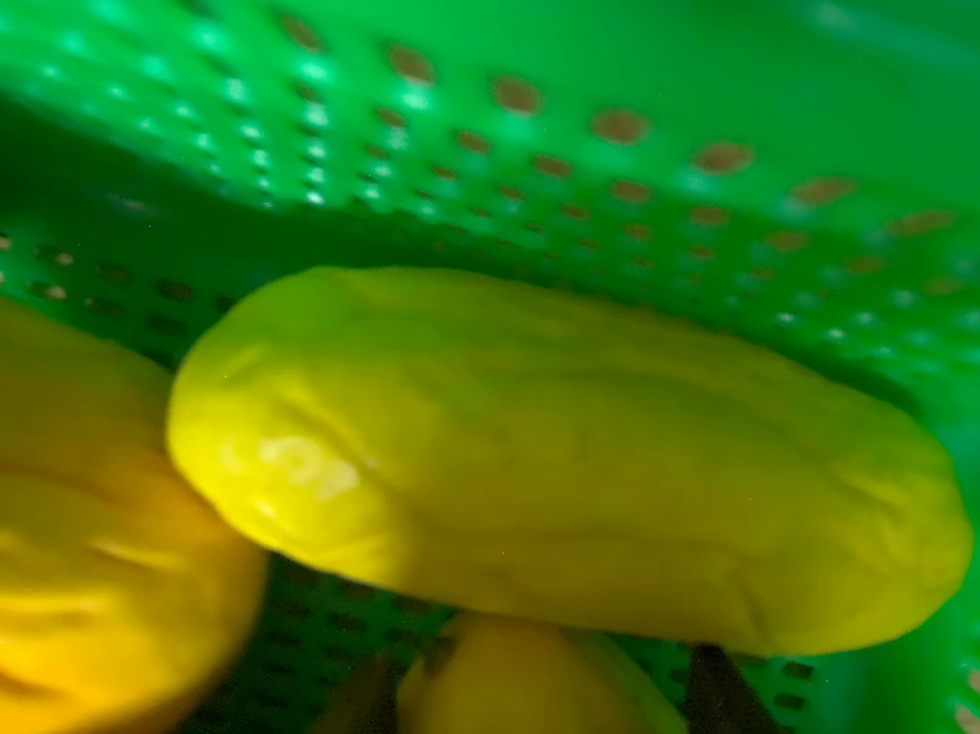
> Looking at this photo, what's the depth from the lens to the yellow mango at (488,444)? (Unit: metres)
Around 0.080 metres.
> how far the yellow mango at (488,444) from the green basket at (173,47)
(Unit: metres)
It comes to 0.055 metres.
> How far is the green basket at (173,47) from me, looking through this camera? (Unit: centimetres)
Somewhere near 6.3 centimetres.
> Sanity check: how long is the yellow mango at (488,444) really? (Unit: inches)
I'd say 4.9 inches.
